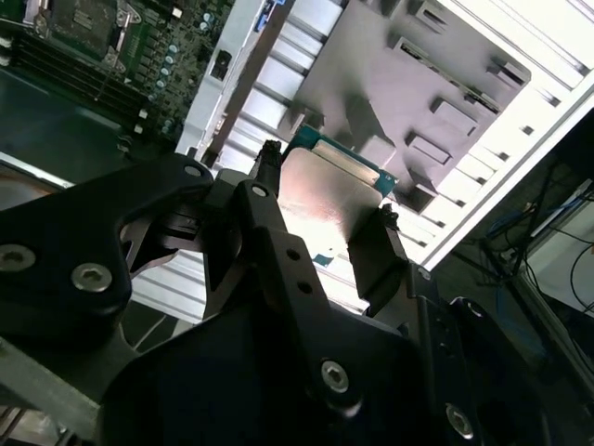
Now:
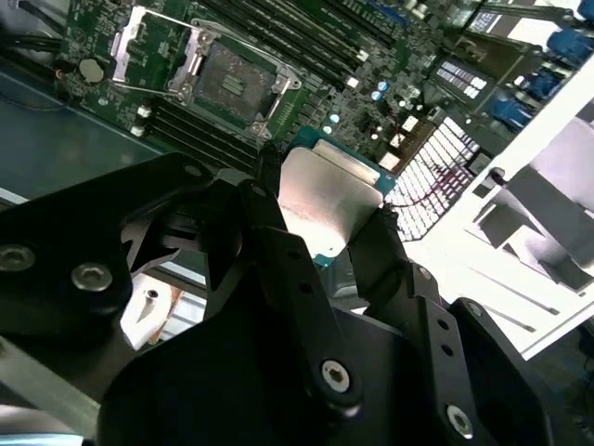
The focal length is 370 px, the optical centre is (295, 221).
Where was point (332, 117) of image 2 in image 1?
[171, 47]
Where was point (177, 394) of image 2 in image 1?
on the gripper
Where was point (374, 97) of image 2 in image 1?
[202, 27]
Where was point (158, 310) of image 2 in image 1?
hidden
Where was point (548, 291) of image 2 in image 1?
[412, 222]
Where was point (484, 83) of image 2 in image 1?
out of view
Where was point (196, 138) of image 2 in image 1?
[61, 71]
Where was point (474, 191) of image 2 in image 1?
[212, 74]
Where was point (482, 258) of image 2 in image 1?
hidden
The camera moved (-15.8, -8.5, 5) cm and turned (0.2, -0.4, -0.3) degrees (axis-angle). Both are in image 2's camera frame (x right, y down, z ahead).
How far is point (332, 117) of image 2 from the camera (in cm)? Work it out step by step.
Same point in image 1: (171, 47)
Lens distortion: small
Corrected for the turn = (171, 47) rotated by (-0.2, 0.4, 0.3) degrees = (175, 48)
Parallax in x = 175 - 332 = -157 px
Pixels from centre = 175 - 295 = -120 px
Depth = (focal length * move right - pixels from centre * move ahead) / parallax = (370 * (-15.8) - (-120) * 5) / (-157) = (-5846 - (-600)) / (-157) = -5246 / (-157) = 33.4 cm
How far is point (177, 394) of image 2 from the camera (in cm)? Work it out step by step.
Same point in image 1: it moves with the camera, so can't triangulate
Estimated depth ≈ 5.6 cm
